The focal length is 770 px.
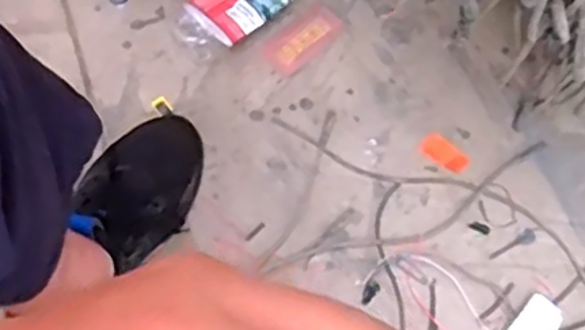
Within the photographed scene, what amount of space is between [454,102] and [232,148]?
240 millimetres

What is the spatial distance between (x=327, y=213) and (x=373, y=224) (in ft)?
0.16

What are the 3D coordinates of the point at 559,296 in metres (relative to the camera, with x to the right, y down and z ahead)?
(0.263, 0.129, 0.762)

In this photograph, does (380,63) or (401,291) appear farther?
(380,63)

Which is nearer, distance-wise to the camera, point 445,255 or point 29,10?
point 445,255

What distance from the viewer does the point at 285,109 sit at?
81.6 centimetres

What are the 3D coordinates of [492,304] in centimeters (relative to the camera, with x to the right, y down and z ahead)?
(19.5, 13.7, 75.7)

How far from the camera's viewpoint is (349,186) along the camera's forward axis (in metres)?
0.79

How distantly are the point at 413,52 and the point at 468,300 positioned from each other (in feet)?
0.89

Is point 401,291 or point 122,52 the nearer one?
point 401,291

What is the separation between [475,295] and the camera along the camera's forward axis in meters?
0.76

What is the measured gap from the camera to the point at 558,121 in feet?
2.66

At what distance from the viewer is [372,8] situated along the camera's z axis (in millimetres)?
864

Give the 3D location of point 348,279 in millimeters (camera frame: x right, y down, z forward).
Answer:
(54, 111, 750)

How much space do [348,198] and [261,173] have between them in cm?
9.5

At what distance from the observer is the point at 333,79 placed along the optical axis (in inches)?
32.68

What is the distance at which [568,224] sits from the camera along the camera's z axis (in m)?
0.79

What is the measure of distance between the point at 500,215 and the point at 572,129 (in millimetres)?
123

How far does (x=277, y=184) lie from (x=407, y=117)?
0.16 meters

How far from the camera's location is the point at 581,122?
81.7 cm

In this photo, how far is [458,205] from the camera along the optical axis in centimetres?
78.6
